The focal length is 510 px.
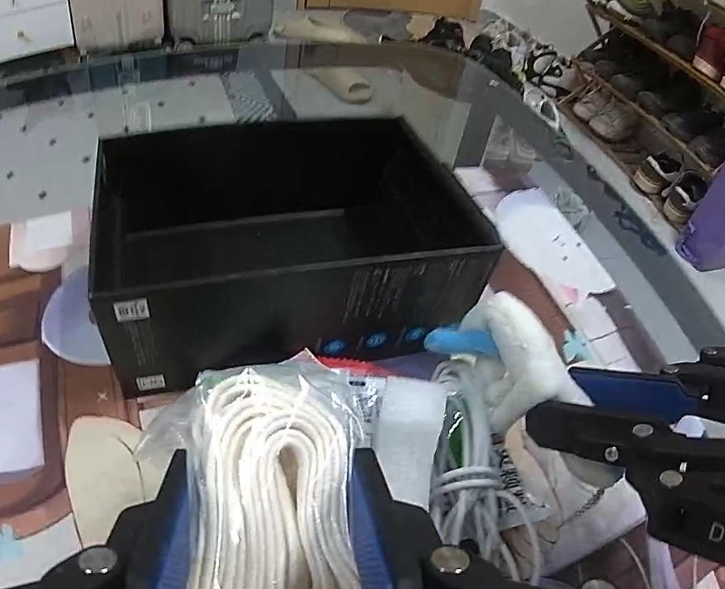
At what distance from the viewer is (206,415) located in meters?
0.11

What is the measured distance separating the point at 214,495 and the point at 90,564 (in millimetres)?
40

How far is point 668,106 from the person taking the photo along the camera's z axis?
1.26 metres

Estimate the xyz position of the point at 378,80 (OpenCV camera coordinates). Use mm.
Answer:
(28, -269, 602)

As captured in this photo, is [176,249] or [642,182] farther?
[642,182]

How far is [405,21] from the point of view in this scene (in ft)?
6.66

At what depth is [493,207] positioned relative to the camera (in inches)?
14.79

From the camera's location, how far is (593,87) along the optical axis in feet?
5.25

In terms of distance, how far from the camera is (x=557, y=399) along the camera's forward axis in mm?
178

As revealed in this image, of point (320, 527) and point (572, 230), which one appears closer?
point (320, 527)

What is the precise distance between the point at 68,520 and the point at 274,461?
13.2 centimetres

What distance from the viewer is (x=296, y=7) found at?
6.324 ft

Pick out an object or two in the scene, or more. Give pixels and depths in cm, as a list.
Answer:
- open black rectangular box (279, 246): 30.2 cm

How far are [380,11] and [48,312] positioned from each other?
227.3 centimetres

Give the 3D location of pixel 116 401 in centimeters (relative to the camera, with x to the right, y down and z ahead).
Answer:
(-11.6, 5.0, 21.5)

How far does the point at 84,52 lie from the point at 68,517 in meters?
1.64

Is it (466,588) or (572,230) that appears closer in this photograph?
(466,588)

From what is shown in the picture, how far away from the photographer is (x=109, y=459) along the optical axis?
0.20 m
